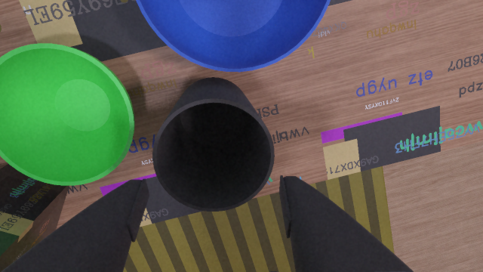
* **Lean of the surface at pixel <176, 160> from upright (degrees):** 2 deg
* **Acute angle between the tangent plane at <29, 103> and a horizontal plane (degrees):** 52 deg
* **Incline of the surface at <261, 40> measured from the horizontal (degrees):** 48 deg
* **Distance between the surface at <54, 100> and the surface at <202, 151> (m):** 0.103 m
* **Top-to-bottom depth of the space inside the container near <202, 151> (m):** 0.082 m
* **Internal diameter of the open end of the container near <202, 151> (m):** 0.052 m
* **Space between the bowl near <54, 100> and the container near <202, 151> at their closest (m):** 0.020 m
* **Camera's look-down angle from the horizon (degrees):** 71 deg
